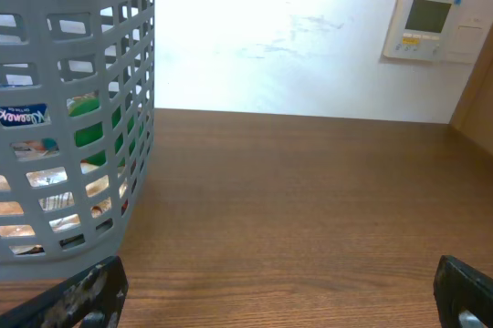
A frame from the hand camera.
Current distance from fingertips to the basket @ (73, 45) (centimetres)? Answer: About 17.2 centimeters
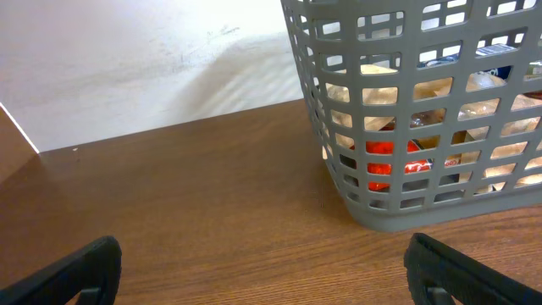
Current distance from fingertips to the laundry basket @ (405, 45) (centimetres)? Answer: About 14.4 centimeters
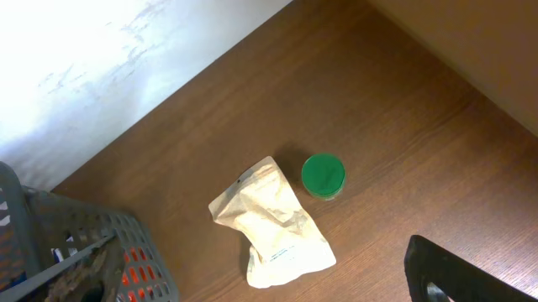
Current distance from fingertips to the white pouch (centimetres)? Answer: About 38.1 centimeters
